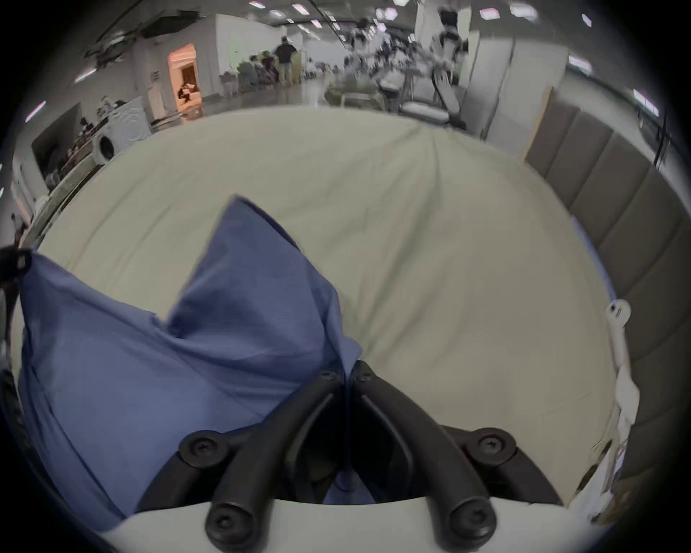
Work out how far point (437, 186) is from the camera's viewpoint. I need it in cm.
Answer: ~27.2 cm
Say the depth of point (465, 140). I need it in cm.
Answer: ~51.2 cm
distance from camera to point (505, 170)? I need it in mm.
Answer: ~413 mm
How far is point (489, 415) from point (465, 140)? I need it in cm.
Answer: ~75.3 cm
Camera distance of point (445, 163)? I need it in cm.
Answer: ~33.5 cm
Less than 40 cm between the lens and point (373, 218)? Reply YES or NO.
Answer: YES
